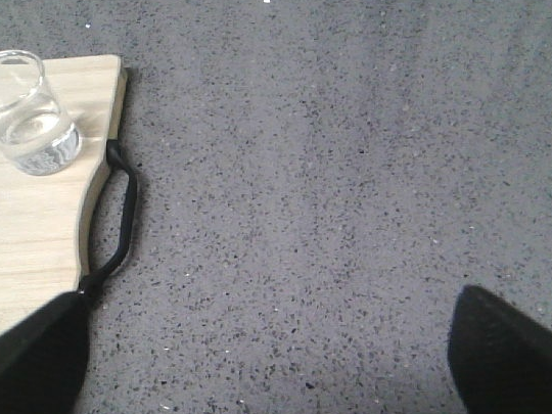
Q1. How far is pixel [130, 399] from where the picture was taken?
A: 482 millimetres
B: 251 millimetres
A1. B

Q2. What's the range from the camera to pixel [2, 0]?
A: 452 millimetres
B: 781 millimetres
C: 261 millimetres
A2. A

Q3. What's the camera's distance to pixel [527, 69]?
A: 724 millimetres
B: 176 millimetres
C: 358 millimetres
D: 1467 millimetres
A3. C

Q4. What's the depth of pixel [455, 369] in this frame?
A: 59 millimetres
B: 118 millimetres
C: 237 millimetres
A4. B

Q5. Is it pixel [134, 326] or pixel [375, 33] that's closer to the camera?
A: pixel [375, 33]
B: pixel [134, 326]
A5. B

Q6. I need the actual distance from pixel [507, 412] to pixel [130, 399], not the on-screen one.
A: 401 millimetres
B: 200 millimetres
A6. B

Q7. What depth does the camera see pixel [507, 412] at?
A: 97 millimetres
B: 365 millimetres
C: 188 millimetres
D: 708 millimetres
A7. A

Q8. Between pixel [527, 69] and pixel [375, 33], how far is it?
A: 346 millimetres
B: 198 millimetres
C: 114 millimetres
D: 603 millimetres
A8. C

